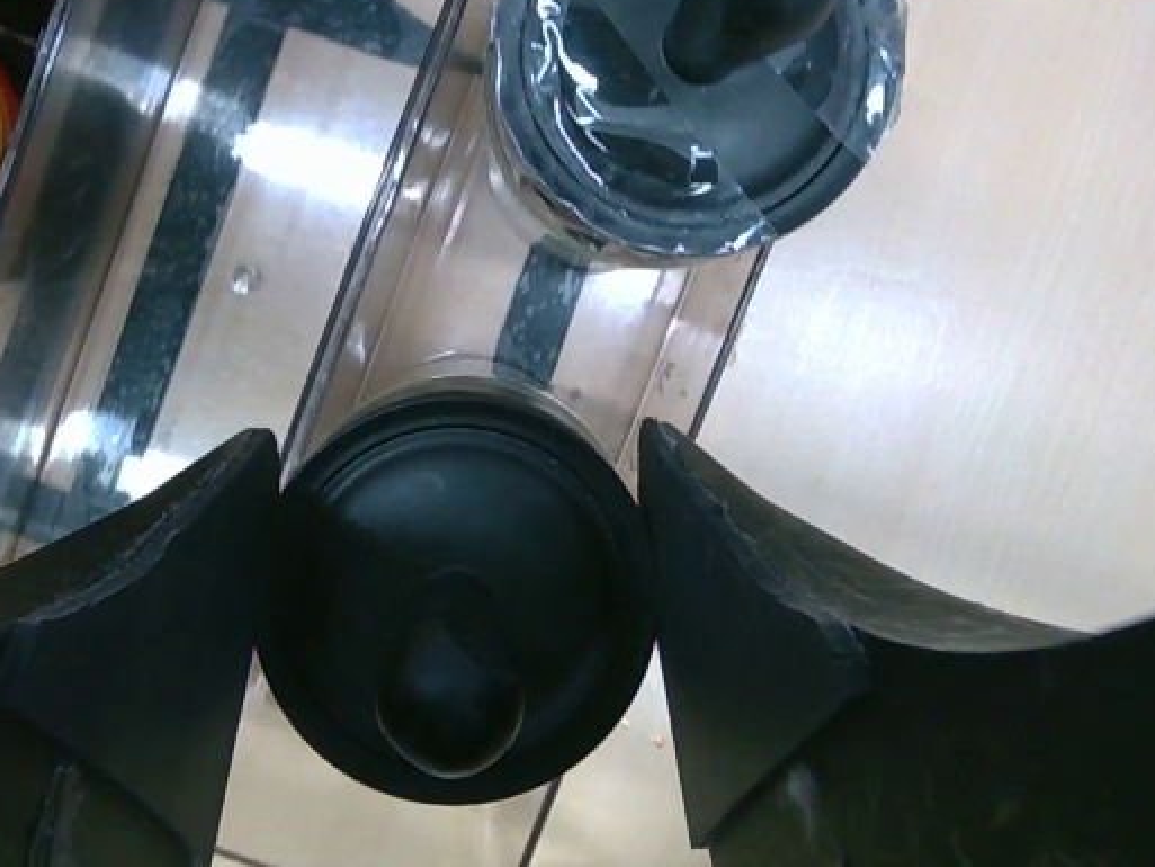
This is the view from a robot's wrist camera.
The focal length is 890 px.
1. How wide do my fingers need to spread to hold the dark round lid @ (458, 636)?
around 5.4 cm
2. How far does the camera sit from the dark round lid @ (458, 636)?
around 10.3 cm
